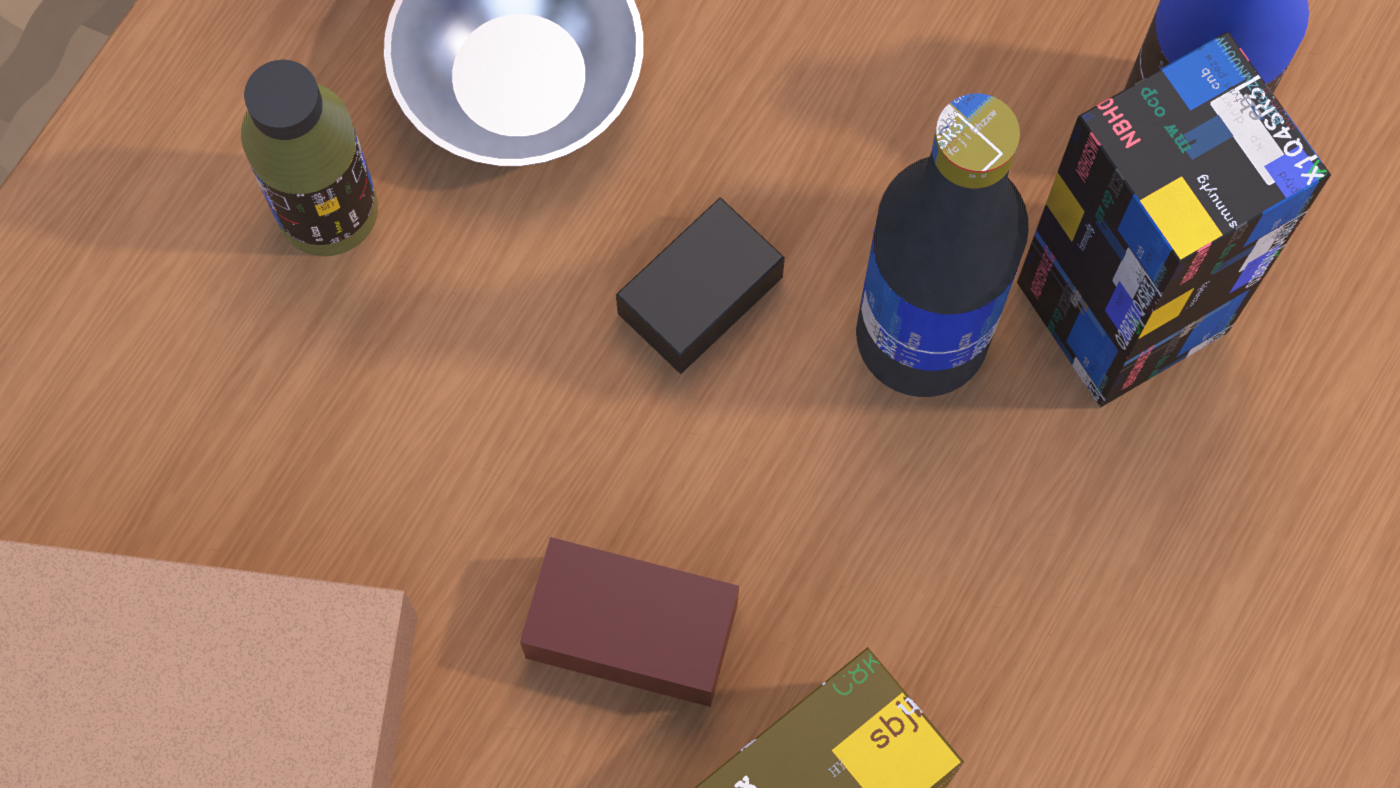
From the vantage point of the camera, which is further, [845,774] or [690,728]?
[690,728]

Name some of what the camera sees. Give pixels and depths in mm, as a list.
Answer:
- bowl (513,73): 1142 mm
- block (630,621): 1034 mm

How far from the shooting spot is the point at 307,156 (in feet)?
3.360

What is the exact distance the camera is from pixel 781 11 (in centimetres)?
115.5

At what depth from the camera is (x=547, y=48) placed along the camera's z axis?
114.5 cm

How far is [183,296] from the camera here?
111.5 centimetres

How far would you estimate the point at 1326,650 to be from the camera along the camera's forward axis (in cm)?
106.8

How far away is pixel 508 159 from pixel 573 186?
4.5 centimetres

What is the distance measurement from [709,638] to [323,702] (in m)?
0.161

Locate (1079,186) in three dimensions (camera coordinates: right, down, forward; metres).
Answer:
(0.149, -0.082, 0.973)

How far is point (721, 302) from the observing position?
3.555ft

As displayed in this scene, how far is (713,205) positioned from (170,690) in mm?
314

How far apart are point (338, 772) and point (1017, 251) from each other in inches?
13.51

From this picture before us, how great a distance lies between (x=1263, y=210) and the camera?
36.31 inches

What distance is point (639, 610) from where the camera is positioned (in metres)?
1.036

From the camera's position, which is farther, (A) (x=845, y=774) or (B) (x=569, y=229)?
(B) (x=569, y=229)

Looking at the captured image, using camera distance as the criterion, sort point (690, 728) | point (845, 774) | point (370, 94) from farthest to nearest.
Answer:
point (370, 94)
point (690, 728)
point (845, 774)

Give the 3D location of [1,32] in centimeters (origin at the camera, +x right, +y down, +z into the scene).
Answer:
(-59.6, -30.8, 211.1)
